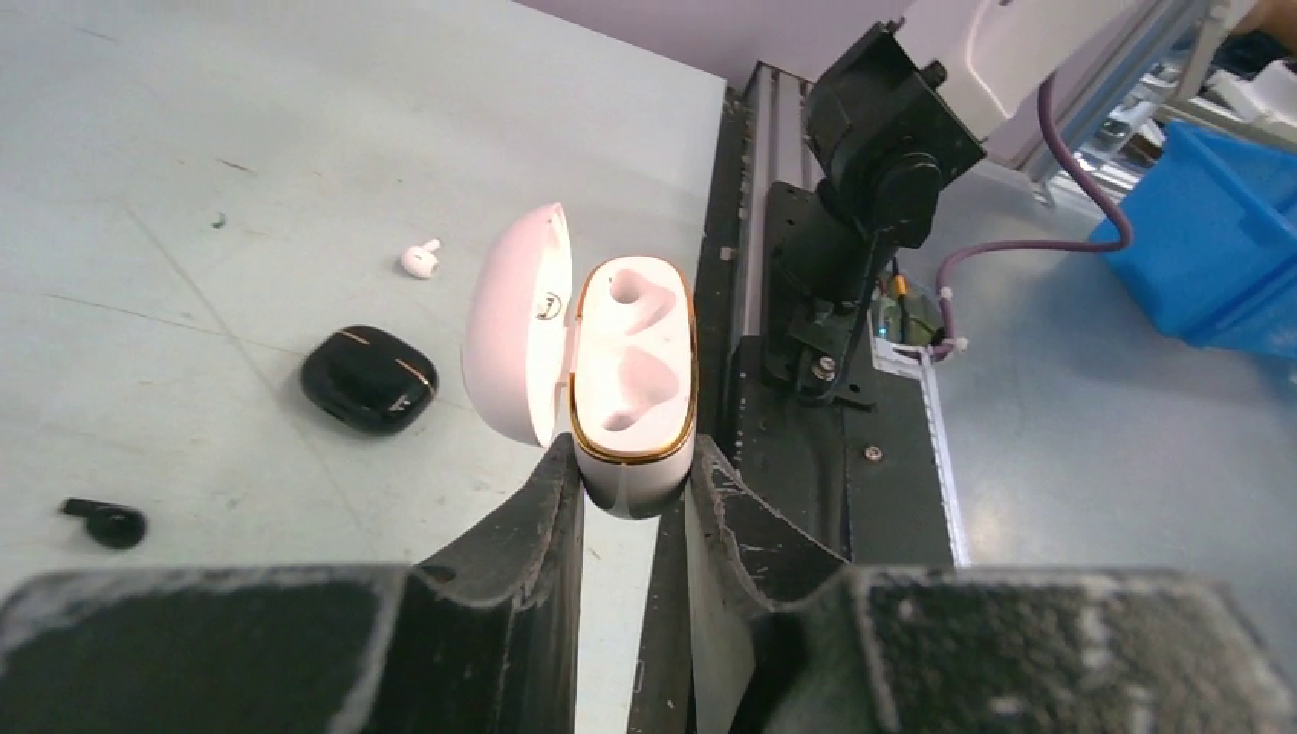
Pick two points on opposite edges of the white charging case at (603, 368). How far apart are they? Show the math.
Actual size ≈ 4.2 cm
Endpoints: (473, 300), (695, 417)
Size in the image = √((695 - 473)² + (417 - 300)²) = 251 px
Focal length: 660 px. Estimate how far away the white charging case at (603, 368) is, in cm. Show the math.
Depth = focal length · actual size / size in the image = 660 · 4.2 / 251 = 11.0 cm
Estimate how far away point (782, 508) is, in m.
0.320
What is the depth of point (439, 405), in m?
0.304
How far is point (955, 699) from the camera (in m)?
0.031
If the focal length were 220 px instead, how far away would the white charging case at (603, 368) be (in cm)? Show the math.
Depth = focal length · actual size / size in the image = 220 · 4.2 / 251 = 3.7 cm
